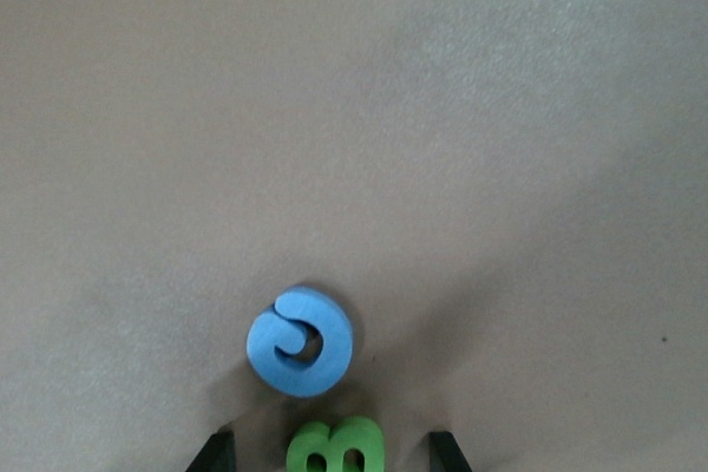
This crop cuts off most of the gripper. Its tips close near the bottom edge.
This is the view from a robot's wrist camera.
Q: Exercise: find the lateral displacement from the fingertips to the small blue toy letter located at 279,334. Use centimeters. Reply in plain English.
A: The left/right displacement of the small blue toy letter located at 279,334 relative to the tool tip is 1.4 cm left.
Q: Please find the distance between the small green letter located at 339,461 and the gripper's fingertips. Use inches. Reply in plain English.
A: Measured from the fingertips, the small green letter located at 339,461 is 0.9 in away.
